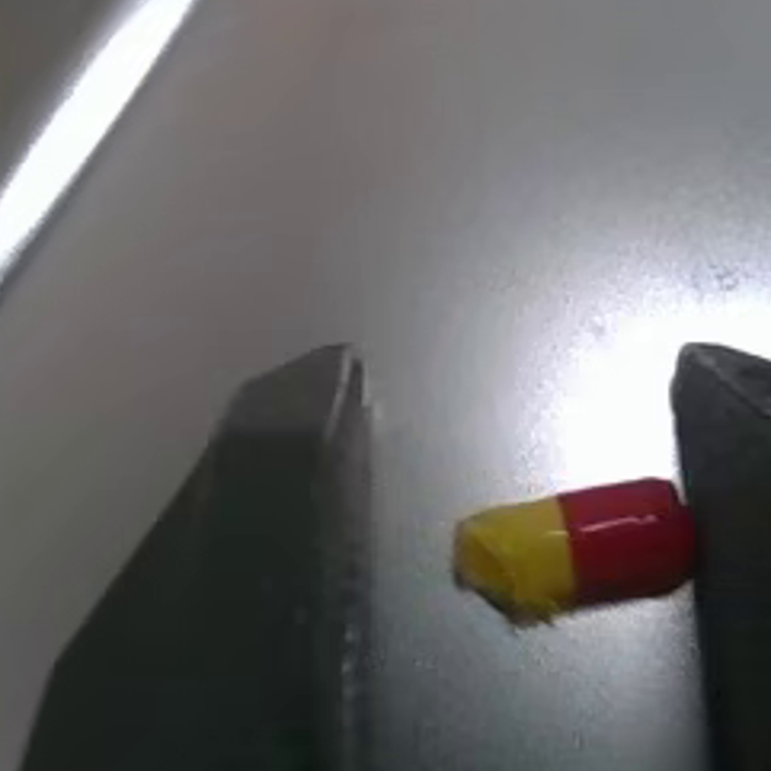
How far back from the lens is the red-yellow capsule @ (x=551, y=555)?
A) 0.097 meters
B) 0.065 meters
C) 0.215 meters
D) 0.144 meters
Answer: A
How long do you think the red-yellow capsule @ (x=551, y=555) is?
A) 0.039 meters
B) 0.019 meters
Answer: B
